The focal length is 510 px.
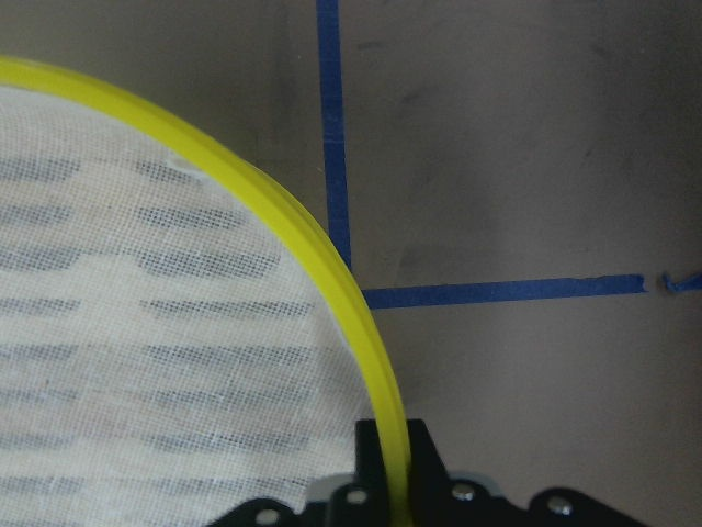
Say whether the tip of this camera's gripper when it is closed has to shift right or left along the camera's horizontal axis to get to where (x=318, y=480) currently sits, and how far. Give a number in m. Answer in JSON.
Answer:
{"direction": "left", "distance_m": 0.023}

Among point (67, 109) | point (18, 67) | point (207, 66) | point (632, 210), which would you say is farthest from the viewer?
point (632, 210)

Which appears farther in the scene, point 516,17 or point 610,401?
point 610,401

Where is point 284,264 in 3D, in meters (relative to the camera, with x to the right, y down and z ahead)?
(-0.021, 0.001, 0.149)

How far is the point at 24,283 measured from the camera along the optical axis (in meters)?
0.154

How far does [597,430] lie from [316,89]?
0.747ft

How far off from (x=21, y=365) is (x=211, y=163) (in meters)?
0.100

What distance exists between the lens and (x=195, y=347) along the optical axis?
15.7 centimetres

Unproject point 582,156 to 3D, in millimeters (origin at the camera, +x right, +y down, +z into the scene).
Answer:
(111, -51, 251)

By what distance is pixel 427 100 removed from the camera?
0.794 feet

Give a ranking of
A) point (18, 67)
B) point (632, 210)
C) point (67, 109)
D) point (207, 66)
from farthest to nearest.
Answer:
point (632, 210) > point (207, 66) > point (67, 109) > point (18, 67)

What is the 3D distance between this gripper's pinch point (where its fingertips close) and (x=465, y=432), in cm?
11.8

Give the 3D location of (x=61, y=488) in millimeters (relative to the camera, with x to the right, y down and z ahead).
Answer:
(-99, 76, 168)

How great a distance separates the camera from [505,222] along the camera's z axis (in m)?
0.252

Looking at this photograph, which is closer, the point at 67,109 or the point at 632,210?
the point at 67,109

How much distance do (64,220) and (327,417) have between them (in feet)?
0.321

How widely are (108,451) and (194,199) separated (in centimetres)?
8.9

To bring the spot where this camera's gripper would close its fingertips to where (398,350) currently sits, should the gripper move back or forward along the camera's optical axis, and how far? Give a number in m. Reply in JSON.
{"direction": "forward", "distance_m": 0.097}

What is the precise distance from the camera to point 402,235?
0.818 ft

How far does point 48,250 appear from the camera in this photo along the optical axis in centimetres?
15.1

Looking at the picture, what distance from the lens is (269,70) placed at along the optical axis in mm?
236

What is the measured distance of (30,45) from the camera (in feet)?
0.746

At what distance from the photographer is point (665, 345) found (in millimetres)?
266

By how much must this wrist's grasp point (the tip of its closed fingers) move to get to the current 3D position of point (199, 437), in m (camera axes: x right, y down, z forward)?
(-0.061, -0.003, 0.002)

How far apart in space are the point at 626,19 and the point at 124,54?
23.8 cm

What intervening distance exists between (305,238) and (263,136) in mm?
134

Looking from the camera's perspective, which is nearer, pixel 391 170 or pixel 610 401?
pixel 391 170
